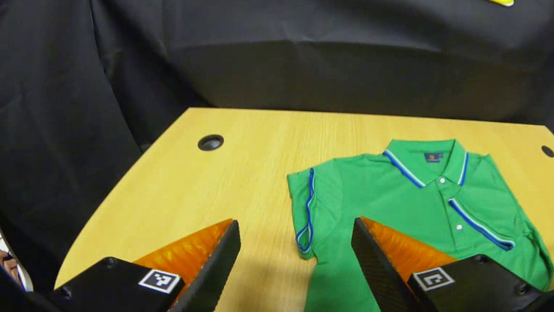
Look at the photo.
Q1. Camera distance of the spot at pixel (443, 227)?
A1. Approx. 9.5in.

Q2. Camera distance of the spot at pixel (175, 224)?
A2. Approx. 12.0in.

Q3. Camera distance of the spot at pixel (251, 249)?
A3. Approx. 10.6in.

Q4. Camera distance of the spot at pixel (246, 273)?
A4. Approx. 9.6in.

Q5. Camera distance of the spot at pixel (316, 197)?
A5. Approx. 12.8in.

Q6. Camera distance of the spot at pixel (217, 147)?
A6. Approx. 17.3in.

